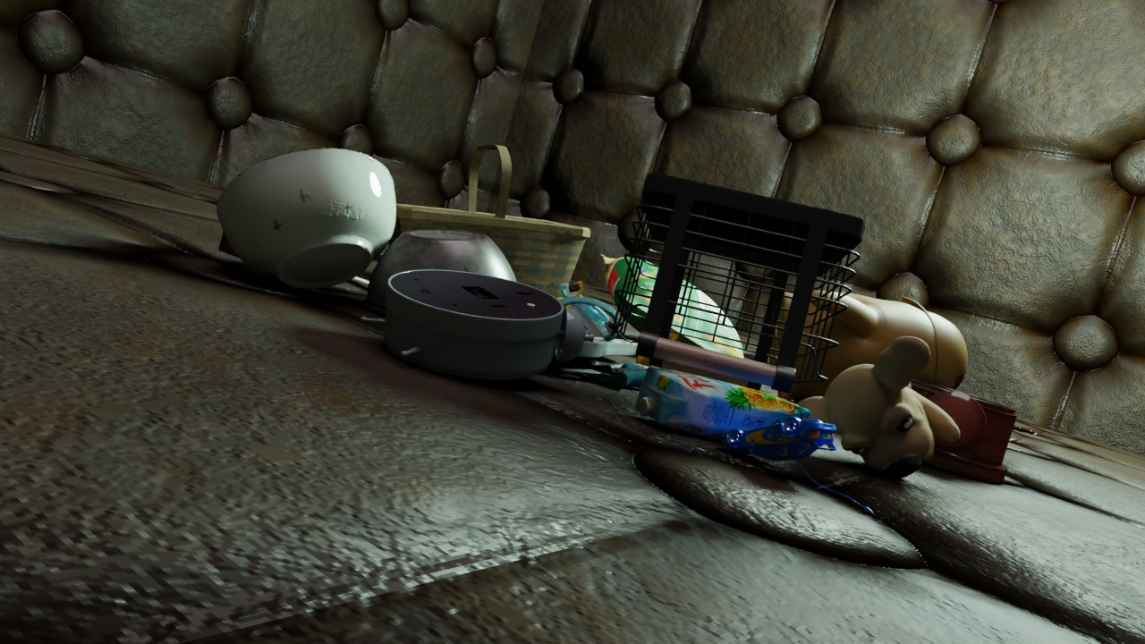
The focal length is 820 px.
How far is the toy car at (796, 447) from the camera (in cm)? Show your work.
Edge pixels: (721, 441), (873, 511)
Real size: about 10.5 cm
Apparent size = sqrt((873 - 721)^2 + (511 - 441)^2) = 167 px
Depth = focal length * real size / apparent size = 820 * 10.5 / 167 = 51.6 cm
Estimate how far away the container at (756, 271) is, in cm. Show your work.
Edge pixels: (618, 234), (847, 291)
Real size: about 19.4 cm
Apparent size = sqrt((847 - 618)^2 + (291 - 234)^2) = 236 px
Depth = focal length * real size / apparent size = 820 * 19.4 / 236 = 67.4 cm
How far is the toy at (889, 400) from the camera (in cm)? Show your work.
Edge pixels: (815, 418), (924, 341)
Real size: about 10.5 cm
Apparent size = sqrt((924 - 815)^2 + (418 - 341)^2) = 133 px
Depth = focal length * real size / apparent size = 820 * 10.5 / 133 = 64.7 cm
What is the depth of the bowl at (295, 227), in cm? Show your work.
Edge pixels: (217, 217), (396, 217)
Real size: about 15.7 cm
Apparent size = 396 - 217 = 179 px
Depth = focal length * real size / apparent size = 820 * 15.7 / 179 = 71.9 cm
